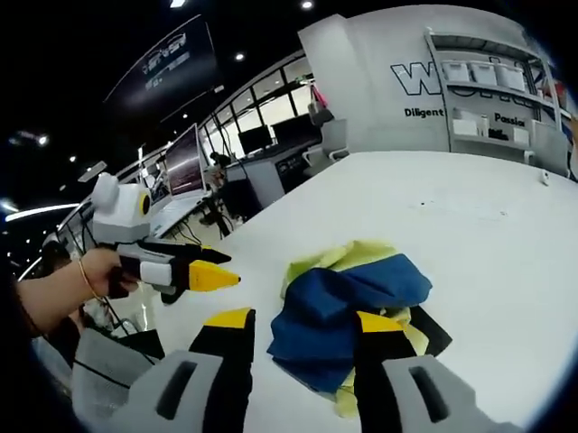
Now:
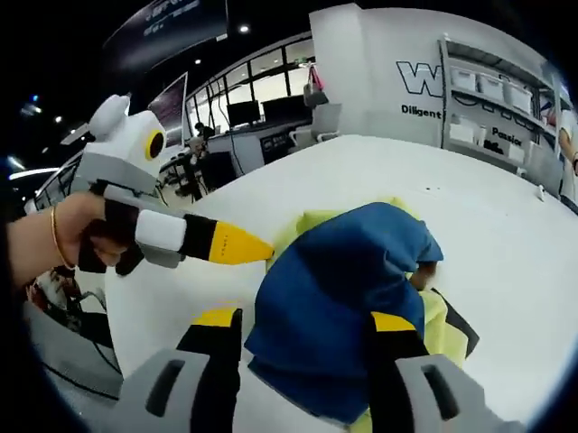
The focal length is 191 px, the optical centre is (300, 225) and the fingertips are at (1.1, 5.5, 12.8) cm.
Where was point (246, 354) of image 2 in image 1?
[266, 355]
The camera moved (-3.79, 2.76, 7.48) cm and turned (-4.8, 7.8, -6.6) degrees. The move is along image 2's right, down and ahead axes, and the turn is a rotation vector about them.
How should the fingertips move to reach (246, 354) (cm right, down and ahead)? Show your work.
Match in image 1: (266, 355)
Lens distortion: too large to triangulate
Estimated depth ≈ 14.1 cm
Right of the camera ≈ -5.0 cm
Down from the camera ≈ 11.9 cm
Offset = (right, down, depth) - fingertips = (-5.0, 11.9, 14.1) - (1.1, 5.5, 12.8) = (-6.1, 6.4, 1.3) cm
Between the fingers? no
